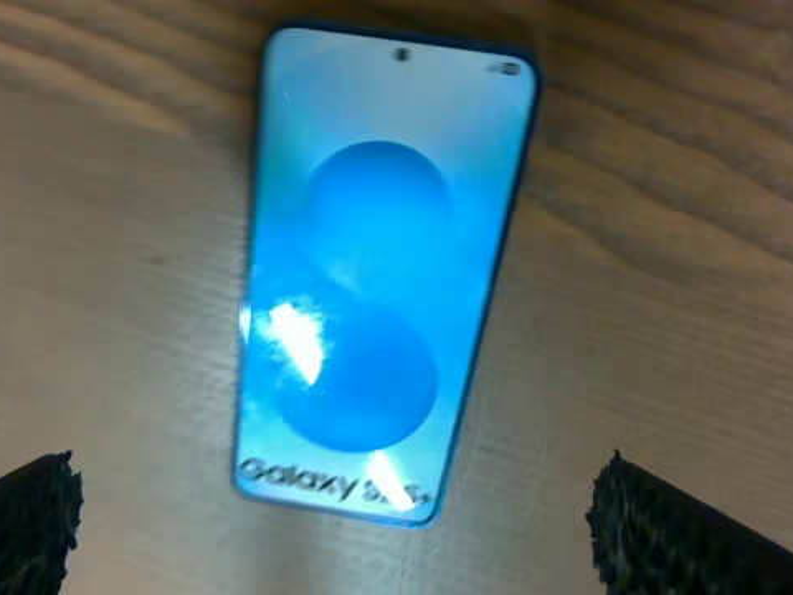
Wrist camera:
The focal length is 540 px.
the phone size along longest axis: 15.5 centimetres
the phone est. width: 7.3 centimetres
